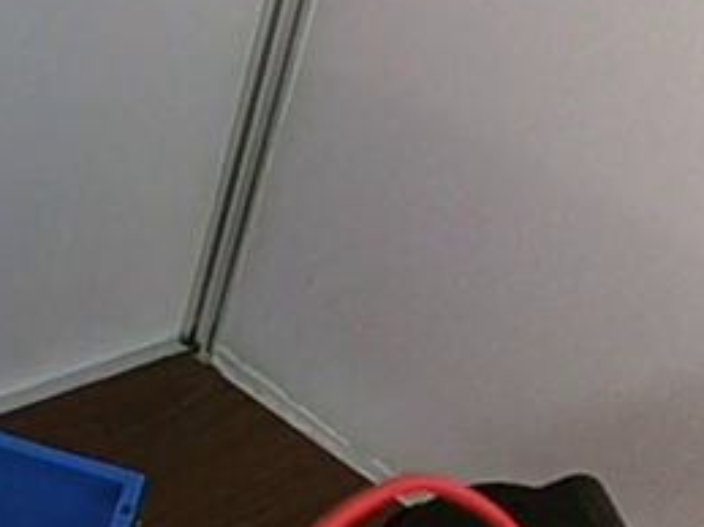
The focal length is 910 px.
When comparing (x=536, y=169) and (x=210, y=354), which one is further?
(x=210, y=354)

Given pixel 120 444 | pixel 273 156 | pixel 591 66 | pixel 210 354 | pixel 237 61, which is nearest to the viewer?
pixel 591 66

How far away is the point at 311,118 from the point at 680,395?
0.424m

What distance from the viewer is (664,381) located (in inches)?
28.46

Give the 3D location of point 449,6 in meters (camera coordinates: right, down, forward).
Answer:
(0.088, -0.219, 0.771)

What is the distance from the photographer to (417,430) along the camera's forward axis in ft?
2.839

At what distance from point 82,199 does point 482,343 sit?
37.2 cm

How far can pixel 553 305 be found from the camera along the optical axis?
76.8 cm

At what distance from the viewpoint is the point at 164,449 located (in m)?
0.776

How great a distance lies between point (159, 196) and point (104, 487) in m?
0.350

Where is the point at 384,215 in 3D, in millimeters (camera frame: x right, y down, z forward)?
(30, -44, 846)

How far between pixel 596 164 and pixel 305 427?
393mm

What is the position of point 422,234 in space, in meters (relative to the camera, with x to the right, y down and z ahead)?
(0.064, -0.025, 0.825)

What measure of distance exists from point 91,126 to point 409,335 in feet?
1.136

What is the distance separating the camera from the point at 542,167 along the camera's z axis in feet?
2.465

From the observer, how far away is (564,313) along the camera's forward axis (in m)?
0.763

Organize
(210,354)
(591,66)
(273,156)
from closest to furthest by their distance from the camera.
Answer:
(591,66), (273,156), (210,354)

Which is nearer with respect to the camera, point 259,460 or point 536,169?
point 536,169

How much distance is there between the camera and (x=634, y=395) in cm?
73.9

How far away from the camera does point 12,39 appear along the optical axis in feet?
2.034

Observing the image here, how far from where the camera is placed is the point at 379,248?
854 mm

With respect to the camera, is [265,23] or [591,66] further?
[265,23]

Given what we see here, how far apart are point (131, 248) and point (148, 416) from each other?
0.160 metres
